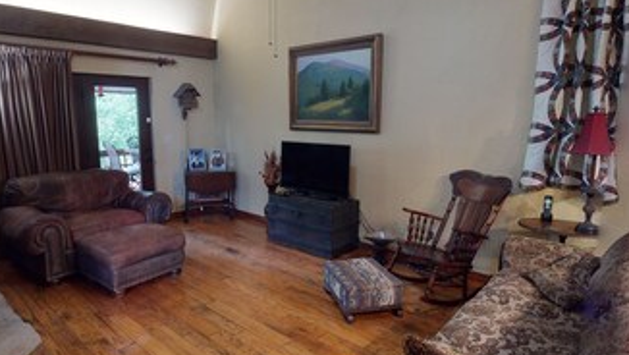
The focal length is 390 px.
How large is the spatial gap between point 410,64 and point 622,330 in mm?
2874

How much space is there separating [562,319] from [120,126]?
4.50m

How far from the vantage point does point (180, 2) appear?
4.58 m

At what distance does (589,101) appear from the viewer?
2860 mm

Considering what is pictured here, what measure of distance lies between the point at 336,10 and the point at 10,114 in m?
3.38

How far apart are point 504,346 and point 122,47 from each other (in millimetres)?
4453

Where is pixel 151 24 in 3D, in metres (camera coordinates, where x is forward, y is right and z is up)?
(4.43, -2.04, 1.87)

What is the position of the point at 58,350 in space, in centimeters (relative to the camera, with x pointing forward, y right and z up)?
(218, -158, -104)

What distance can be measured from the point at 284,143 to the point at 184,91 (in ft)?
5.50

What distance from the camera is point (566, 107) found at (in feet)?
9.60

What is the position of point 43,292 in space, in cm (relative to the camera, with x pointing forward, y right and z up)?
(285, -221, -91)

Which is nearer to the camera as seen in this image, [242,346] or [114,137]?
[242,346]

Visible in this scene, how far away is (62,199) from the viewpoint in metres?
3.45

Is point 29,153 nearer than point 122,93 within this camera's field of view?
Yes

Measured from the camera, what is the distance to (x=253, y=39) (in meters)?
4.72

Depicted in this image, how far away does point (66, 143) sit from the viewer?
12.6ft

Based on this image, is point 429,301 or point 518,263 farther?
point 429,301

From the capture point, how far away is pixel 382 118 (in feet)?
12.7

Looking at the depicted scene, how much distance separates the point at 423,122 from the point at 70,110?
3571mm

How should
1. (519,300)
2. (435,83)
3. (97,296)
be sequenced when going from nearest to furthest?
(519,300)
(97,296)
(435,83)

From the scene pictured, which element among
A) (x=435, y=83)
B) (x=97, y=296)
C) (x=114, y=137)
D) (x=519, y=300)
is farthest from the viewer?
(x=114, y=137)

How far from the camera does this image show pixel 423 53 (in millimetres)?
3543

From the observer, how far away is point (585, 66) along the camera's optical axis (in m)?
2.83
